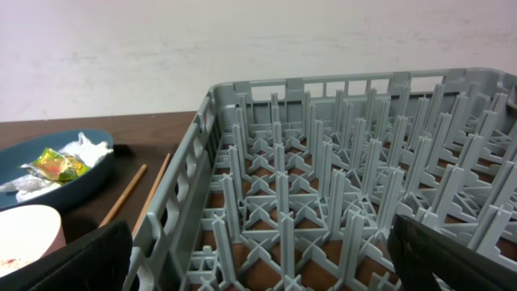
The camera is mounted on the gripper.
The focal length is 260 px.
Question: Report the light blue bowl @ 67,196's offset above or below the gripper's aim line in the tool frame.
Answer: down 13.1 centimetres

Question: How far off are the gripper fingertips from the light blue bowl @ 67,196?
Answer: 34.6 centimetres

